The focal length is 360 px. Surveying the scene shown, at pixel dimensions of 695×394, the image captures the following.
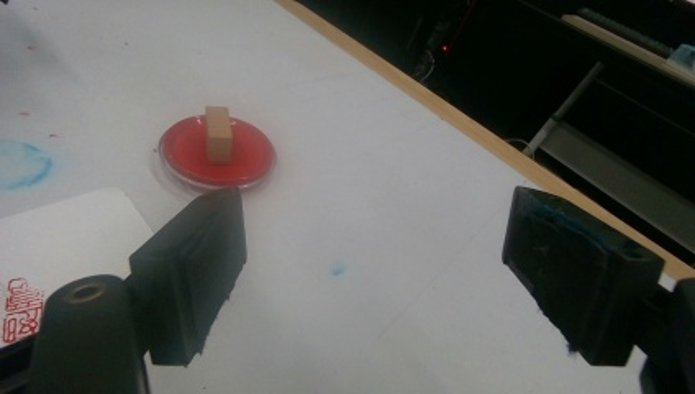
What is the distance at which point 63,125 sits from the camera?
9.59 inches

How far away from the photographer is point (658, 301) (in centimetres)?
6.5

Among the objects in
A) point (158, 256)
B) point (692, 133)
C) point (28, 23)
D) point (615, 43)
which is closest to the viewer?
point (158, 256)

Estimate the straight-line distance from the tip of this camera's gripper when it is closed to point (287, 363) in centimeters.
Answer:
10.8

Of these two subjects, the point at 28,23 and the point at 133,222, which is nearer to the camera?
the point at 133,222

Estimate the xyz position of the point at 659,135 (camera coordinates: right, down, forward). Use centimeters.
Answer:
(116.3, -22.7, 131.4)

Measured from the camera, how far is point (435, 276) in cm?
25.0

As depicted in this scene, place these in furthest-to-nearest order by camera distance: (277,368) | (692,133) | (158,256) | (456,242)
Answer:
(692,133) → (456,242) → (277,368) → (158,256)

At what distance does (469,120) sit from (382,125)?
0.624 feet

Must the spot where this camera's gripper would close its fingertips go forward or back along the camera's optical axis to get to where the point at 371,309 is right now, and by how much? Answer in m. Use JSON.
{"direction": "forward", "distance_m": 0.103}

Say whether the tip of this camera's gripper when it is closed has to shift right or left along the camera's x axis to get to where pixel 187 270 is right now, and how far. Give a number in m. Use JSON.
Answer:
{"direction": "left", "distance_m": 0.039}

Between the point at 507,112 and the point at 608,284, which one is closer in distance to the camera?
the point at 608,284

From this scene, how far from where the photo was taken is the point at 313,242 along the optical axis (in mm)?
238

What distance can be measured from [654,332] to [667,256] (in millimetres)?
443

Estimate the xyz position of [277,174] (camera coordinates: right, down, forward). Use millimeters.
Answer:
(-53, -17, 275)

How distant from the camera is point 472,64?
1.834 metres

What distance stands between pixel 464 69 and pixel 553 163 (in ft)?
2.189

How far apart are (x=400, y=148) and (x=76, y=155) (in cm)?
26.4

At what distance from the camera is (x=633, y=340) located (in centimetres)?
6.7

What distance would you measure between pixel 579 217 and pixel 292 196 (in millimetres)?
206

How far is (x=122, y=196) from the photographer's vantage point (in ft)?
0.713

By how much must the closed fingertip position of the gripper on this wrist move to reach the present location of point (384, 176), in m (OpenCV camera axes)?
(0.024, -0.024, 0.204)

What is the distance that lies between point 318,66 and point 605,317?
41.9cm

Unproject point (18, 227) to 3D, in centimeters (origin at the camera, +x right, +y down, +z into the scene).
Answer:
(-17.1, 1.6, 18.5)

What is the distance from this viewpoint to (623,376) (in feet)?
0.785

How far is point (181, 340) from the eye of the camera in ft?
0.216

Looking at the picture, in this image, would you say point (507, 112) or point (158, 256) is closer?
point (158, 256)
